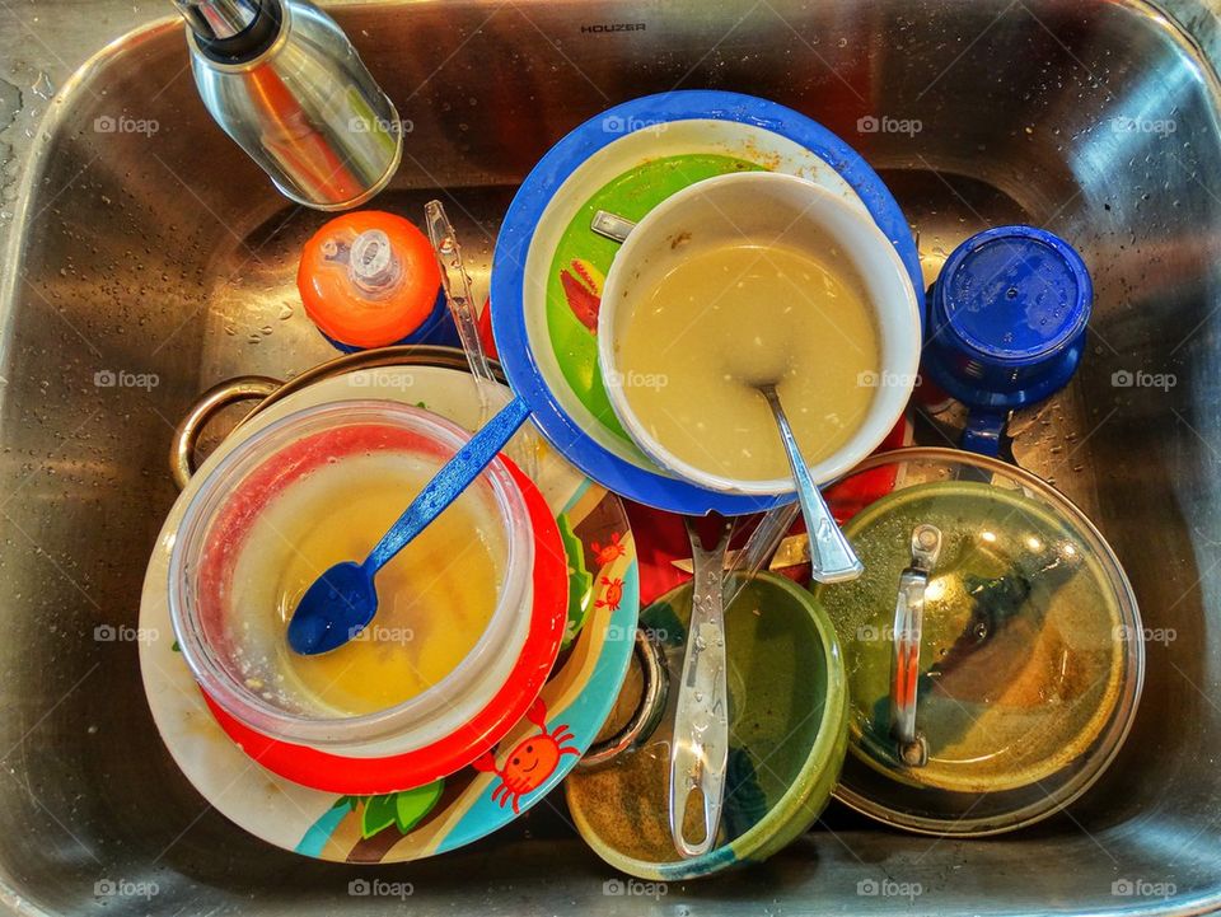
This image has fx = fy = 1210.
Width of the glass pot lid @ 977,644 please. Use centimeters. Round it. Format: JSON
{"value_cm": 20}
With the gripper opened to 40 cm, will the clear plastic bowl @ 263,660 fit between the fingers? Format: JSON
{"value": true}
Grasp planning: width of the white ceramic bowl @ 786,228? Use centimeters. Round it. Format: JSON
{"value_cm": 14}
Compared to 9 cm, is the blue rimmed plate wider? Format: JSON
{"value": true}
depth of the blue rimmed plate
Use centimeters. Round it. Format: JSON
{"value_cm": 60}
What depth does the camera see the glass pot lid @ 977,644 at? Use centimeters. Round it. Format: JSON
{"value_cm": 65}
